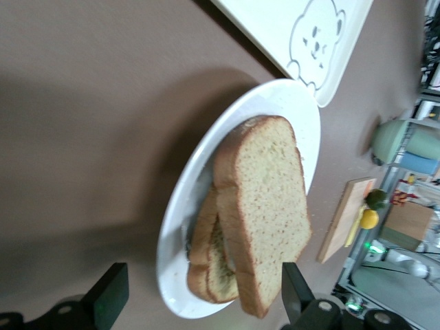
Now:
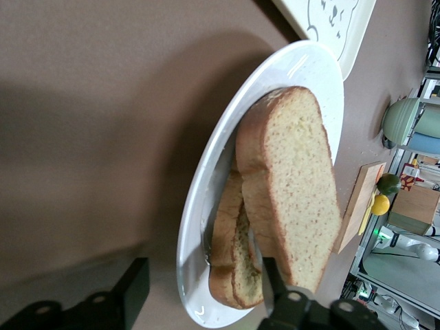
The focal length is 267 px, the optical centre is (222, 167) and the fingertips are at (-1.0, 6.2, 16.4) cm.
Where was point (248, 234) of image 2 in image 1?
[223, 238]
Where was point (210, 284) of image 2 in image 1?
[187, 279]
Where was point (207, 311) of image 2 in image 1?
[183, 302]
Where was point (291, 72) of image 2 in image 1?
[268, 103]
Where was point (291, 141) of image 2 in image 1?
[263, 162]
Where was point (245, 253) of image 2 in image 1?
[220, 255]
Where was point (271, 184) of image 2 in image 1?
[239, 198]
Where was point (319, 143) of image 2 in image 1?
[291, 163]
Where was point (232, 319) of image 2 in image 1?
[206, 312]
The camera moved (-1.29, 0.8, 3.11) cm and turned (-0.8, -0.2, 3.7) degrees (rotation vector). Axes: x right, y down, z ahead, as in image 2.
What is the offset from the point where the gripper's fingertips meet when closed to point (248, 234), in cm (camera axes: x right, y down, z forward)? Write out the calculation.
Same point in image 1: (223, 238)
Lens distortion: small
Without the rotation = (223, 238) rotated by (0.8, 0.2, -3.7) degrees = (228, 234)
Disparity in x = 228 - 248 = -20 px
Pixels from centre = 228 - 222 = 6 px
Depth = (focal length * move right - pixels from centre * move ahead) / disparity = (267 * (-1.29) - 6 * 3.11) / (-20) = (-344.43 - 18.66) / (-20) = -363.09 / (-20) = 18.2 cm
Right of the camera = (x - centre x) * depth / focal length = (248 - 222) * 18.2 / 267 = 1.8 cm
Down from the camera = (y - centre y) * depth / focal length = (234 - 167) * 18.2 / 267 = 4.6 cm
Offset = (right, down, depth) - fingertips = (1.8, 4.6, 18.2) - (-1.0, 6.2, 16.4) = (2.8, -1.6, 1.8) cm
Between the fingers? no
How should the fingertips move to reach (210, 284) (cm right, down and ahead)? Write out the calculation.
Same point in image 1: (187, 279)
Lens distortion: small
Without the rotation = (187, 279) rotated by (0.8, 0.2, -3.7) degrees = (195, 277)
Disparity in x = 195 - 210 = -15 px
Pixels from centre = 195 - 222 = -27 px
Depth = (focal length * move right - pixels from centre * move ahead) / disparity = (267 * (-1.29) - (-27) * 3.11) / (-15) = (-344.43 - (-83.97)) / (-15) = -260.46 / (-15) = 17.4 cm
Right of the camera = (x - centre x) * depth / focal length = (210 - 222) * 17.4 / 267 = -0.8 cm
Down from the camera = (y - centre y) * depth / focal length = (284 - 167) * 17.4 / 267 = 7.6 cm
Offset = (right, down, depth) - fingertips = (-0.8, 7.6, 17.4) - (-1.0, 6.2, 16.4) = (0.2, 1.4, 1.0) cm
Between the fingers? maybe
